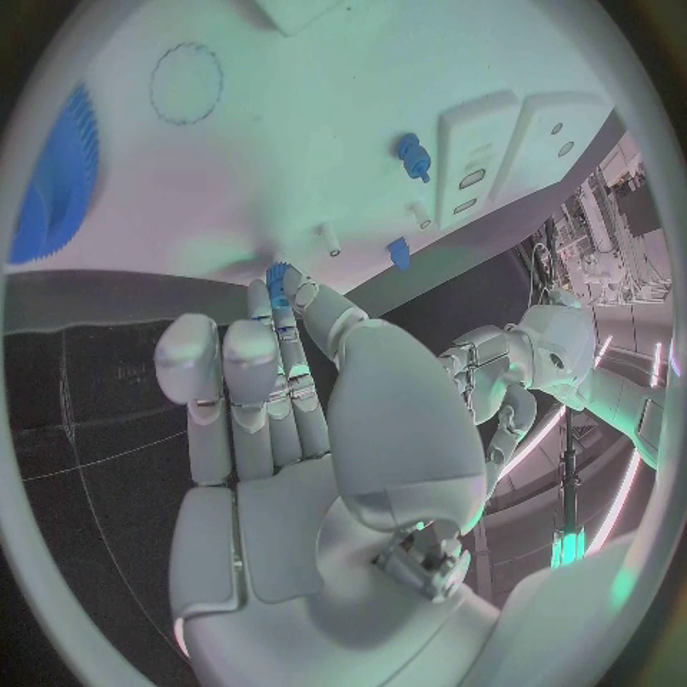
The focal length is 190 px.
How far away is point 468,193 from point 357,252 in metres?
0.113

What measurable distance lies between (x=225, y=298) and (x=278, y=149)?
4.81 inches

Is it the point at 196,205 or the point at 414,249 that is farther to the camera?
the point at 414,249

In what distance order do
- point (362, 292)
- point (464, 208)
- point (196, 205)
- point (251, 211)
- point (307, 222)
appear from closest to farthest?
point (196, 205) < point (251, 211) < point (307, 222) < point (464, 208) < point (362, 292)

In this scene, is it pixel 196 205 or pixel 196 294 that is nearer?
pixel 196 205

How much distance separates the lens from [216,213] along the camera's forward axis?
77mm

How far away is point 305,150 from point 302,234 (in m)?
0.057

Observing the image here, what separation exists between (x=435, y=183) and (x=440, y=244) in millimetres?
145

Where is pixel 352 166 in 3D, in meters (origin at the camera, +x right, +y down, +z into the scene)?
(0.008, -0.075, 0.086)

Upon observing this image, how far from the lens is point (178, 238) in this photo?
0.242 ft

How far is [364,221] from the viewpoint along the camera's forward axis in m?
0.138

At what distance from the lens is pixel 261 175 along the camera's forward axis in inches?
2.79

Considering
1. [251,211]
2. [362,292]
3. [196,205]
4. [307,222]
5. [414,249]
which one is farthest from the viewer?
[362,292]

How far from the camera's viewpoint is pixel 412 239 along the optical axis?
0.646 feet

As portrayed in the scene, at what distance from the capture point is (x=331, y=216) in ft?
0.391

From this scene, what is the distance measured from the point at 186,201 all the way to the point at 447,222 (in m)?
0.211

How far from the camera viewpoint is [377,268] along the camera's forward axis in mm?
242

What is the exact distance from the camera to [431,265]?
13.03 inches

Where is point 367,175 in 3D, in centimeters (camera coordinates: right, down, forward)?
(1.7, -7.8, 9.5)

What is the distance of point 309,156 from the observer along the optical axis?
7.3cm

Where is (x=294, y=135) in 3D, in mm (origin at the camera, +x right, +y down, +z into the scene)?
(-17, -68, 60)

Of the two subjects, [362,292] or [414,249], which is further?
[362,292]

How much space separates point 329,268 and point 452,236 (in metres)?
0.182
